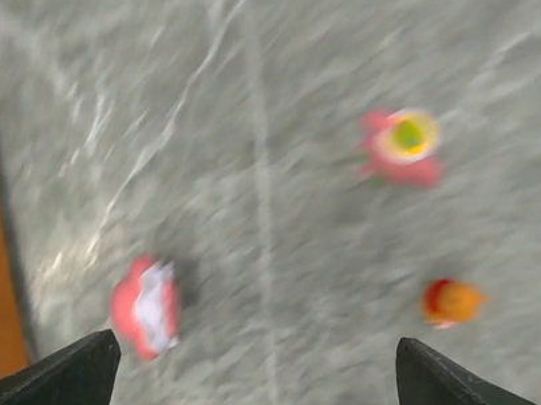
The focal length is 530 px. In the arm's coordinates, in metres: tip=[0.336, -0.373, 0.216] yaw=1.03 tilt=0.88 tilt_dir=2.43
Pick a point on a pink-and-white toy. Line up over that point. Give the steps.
Pink-and-white toy: at (146, 309)
Going straight down, the gripper lands at: (208, 303)
Error right in the picture ≈ -0.037 m
Error up in the picture ≈ 0.000 m
Picture right, in the arm's axes = (cos(yaw), sin(yaw)) = (cos(1.03), sin(1.03)) = (0.515, 0.857)
Picture up, in the arm's axes = (-sin(yaw), cos(yaw)) = (-0.857, 0.515)
Move = error right × picture right + error up × picture up = -0.037 × (0.515, 0.857) + 0.000 × (-0.857, 0.515) = (-0.019, -0.032) m
Goal = tip + move = (0.336, -0.373) + (-0.019, -0.032) = (0.317, -0.405) m
Length of the move = √((-0.019)² + (-0.032)²) = 0.037 m
Lined up to begin with (within 0.02 m)? 0.037 ≥ 0.02, so no
